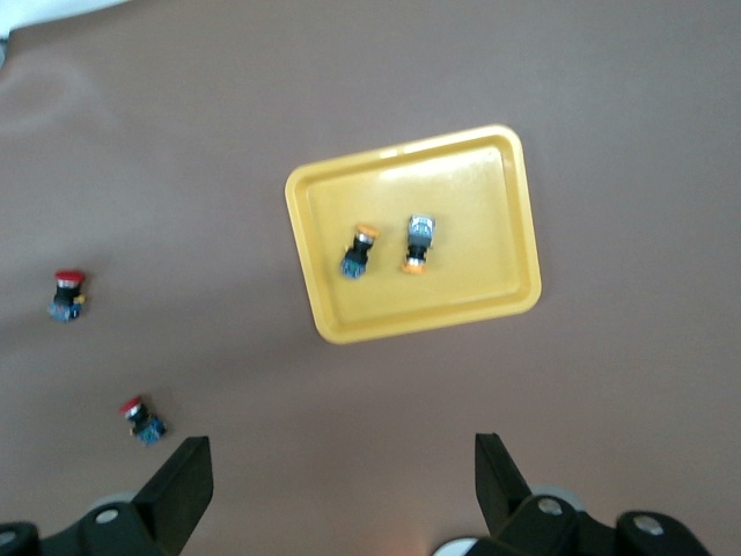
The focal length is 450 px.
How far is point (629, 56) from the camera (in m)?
0.589
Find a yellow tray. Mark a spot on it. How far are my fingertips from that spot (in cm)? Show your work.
Where the fingertips would meet: at (343, 443), depth ~ 16.4 cm
Yellow tray: at (461, 178), depth ~ 64.1 cm
Forward = object depth - fingertip depth = 64.1 - 16.4 = 47.7 cm
Right of the fingertips ~ 13.7 cm
Down from the fingertips ~ -20.4 cm
Distance = sqrt(forward**2 + right**2 + down**2) = sqrt(47.7**2 + 13.7**2 + (-20.4)**2) = 53.7 cm
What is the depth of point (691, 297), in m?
0.643
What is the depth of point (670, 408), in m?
0.679
